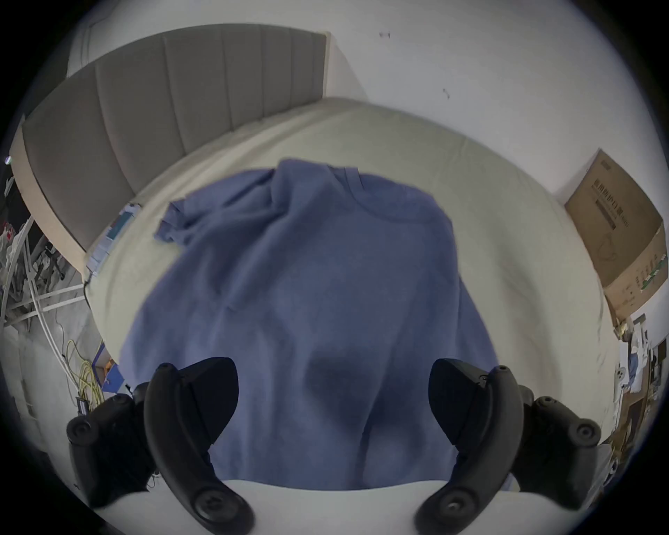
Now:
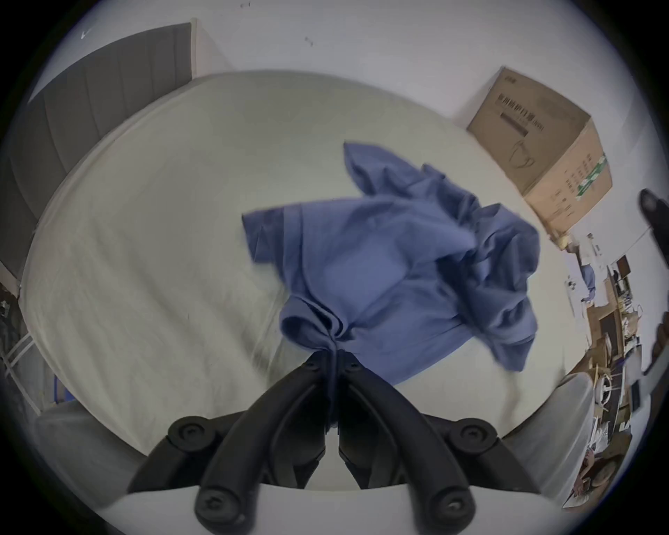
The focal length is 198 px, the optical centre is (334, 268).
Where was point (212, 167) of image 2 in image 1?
[475, 267]
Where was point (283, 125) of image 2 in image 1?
[495, 222]
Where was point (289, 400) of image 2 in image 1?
on the gripper
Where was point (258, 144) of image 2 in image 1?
[492, 245]
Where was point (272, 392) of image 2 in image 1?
on the gripper
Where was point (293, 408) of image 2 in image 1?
on the gripper
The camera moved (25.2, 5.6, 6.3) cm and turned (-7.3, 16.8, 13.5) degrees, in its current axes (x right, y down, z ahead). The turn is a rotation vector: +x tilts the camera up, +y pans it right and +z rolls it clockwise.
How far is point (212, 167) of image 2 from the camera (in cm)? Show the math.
Match in image 1: (475, 267)
Lens distortion: too large to triangulate
Depth by eye ≈ 19.0 cm
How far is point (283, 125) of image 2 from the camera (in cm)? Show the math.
Match in image 1: (495, 222)
Lens distortion: too large to triangulate
Depth by eye ≈ 26.3 cm
